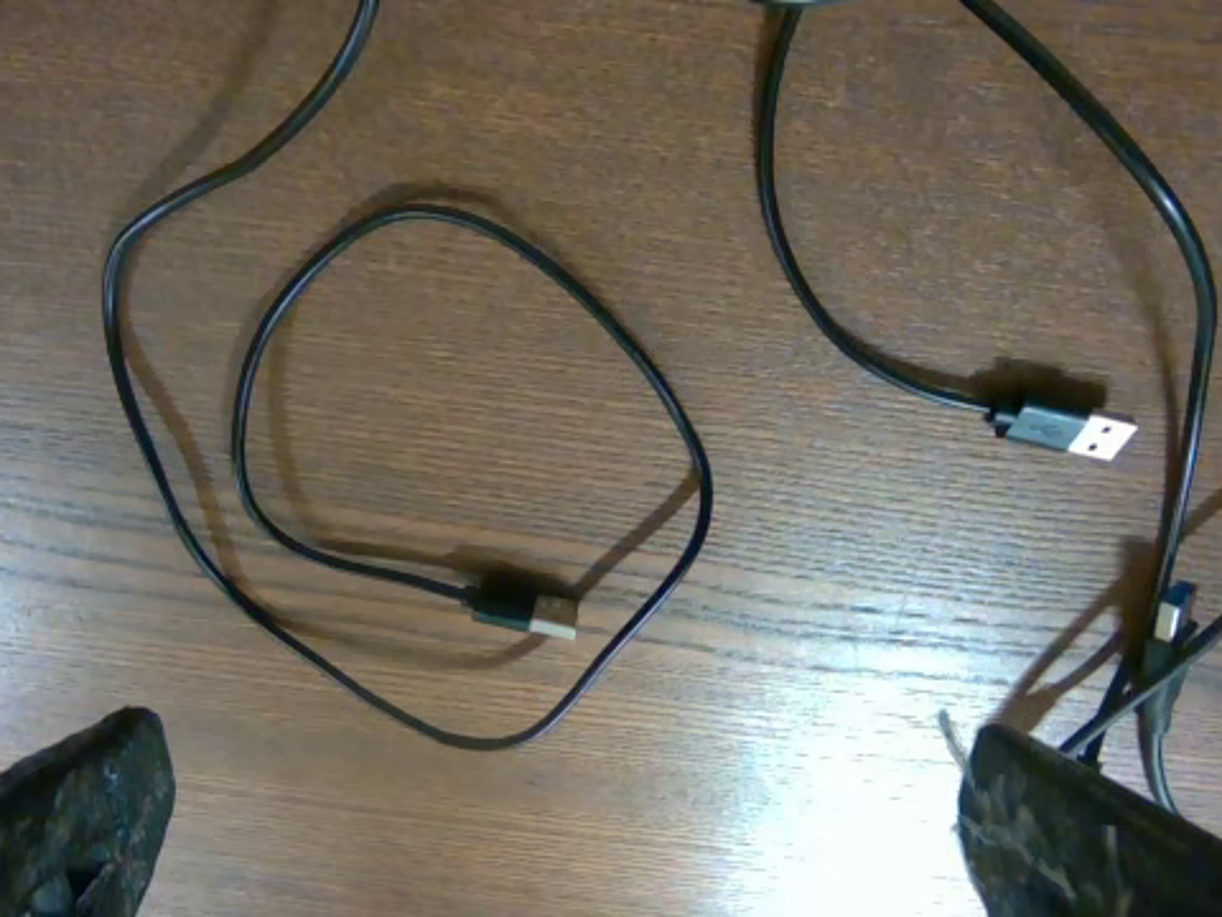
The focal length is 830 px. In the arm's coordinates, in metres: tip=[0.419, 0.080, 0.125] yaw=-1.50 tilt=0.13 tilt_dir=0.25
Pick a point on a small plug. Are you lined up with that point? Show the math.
Small plug: pixel (510, 602)
Going straight down, the gripper lands at: (587, 435)
Offset right in the image ≈ -0.021 m
Offset up in the image ≈ -0.047 m
Image right, in the arm's axes = (cos(yaw), sin(yaw)) = (cos(-1.50), sin(-1.50)) = (0.071, -0.997)
Image up, in the arm's axes = (-sin(yaw), cos(yaw)) = (0.997, 0.071)
Move = offset right * image right + offset up * image up = -0.021 * (0.071, -0.997) + (-0.047) * (0.997, 0.071) = (-0.048, 0.018) m
Goal = tip + move = (0.419, 0.080) + (-0.048, 0.018) = (0.371, 0.098) m
Length of the move = sqrt((-0.048)^2 + 0.018^2) = 0.051 m
Lined up (within 0.02 m)? 0.051 >= 0.02, so no
